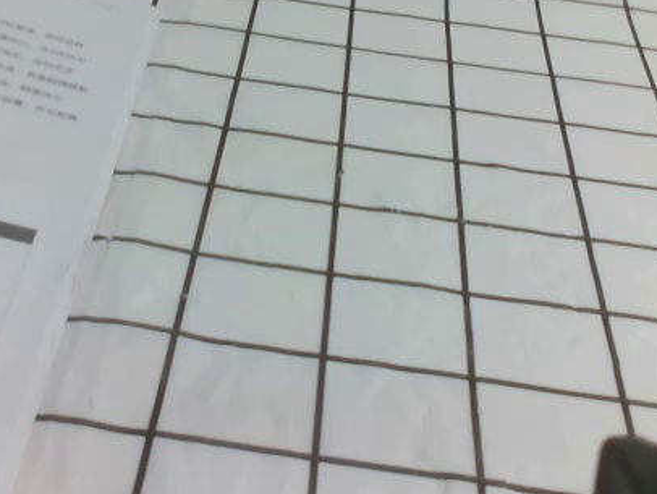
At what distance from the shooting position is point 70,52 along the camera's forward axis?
413mm

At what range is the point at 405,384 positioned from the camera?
12.52 inches

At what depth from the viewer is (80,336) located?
1.011 feet

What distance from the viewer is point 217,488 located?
0.278 metres

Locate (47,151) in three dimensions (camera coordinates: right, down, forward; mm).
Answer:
(-105, -36, 362)

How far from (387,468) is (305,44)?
23.0 centimetres

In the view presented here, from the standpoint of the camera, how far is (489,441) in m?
0.308

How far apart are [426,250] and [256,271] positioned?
6.7cm

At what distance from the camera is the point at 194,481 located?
278 mm

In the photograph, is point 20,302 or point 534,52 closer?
point 20,302

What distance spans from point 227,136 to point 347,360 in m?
0.120

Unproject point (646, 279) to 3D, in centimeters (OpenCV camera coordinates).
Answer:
(11.9, 1.2, 37.7)

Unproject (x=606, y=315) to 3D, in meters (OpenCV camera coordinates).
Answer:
(0.099, 0.024, 0.359)

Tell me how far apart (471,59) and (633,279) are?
0.147 metres

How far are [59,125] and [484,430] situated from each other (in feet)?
0.642

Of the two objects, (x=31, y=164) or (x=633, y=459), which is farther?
(x=31, y=164)

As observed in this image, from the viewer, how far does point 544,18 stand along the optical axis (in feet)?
1.677

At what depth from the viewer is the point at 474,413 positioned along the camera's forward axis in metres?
0.315

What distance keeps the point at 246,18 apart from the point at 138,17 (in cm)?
5.1

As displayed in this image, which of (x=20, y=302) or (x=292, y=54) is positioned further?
(x=292, y=54)

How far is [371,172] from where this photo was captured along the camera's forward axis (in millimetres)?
396

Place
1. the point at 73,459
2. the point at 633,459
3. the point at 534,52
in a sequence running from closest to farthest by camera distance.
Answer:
the point at 633,459
the point at 73,459
the point at 534,52

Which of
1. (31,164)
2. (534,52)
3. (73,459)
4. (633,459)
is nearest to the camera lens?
(633,459)
